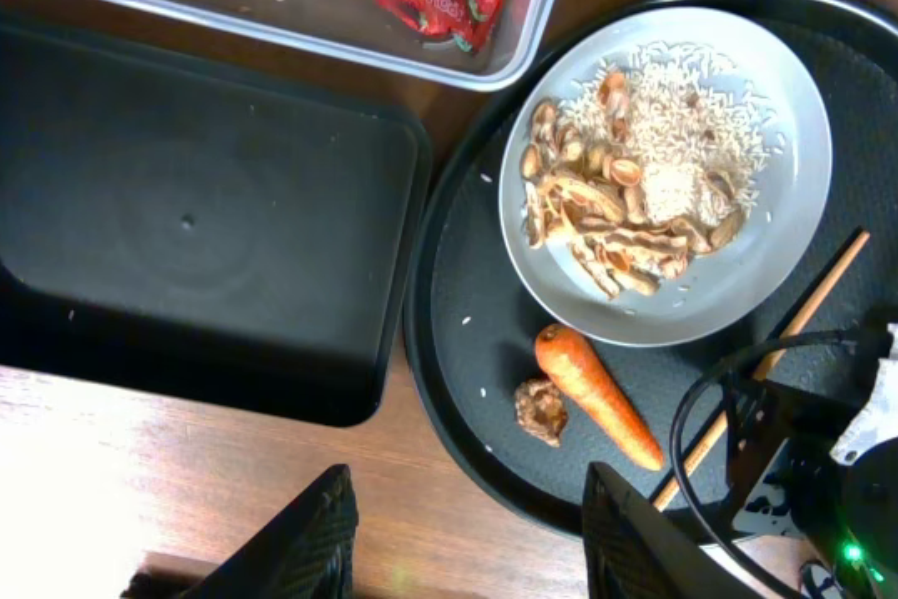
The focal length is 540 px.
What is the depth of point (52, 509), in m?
0.382
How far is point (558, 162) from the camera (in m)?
0.299
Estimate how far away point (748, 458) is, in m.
0.285
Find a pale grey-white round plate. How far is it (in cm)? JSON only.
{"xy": [730, 279], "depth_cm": 33.2}
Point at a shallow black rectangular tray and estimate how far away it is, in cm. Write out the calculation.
Pixel: (181, 199)
Endpoints: (125, 383), (190, 56)
Span in pixels = √((190 − 125)² + (383 − 56)²) = 333 px
Real span ≈ 19.9 cm
Depth = focal length × real span / span in pixels = 540 × 19.9 / 333 = 32.3 cm
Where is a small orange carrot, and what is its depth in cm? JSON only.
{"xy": [566, 357], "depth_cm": 32.3}
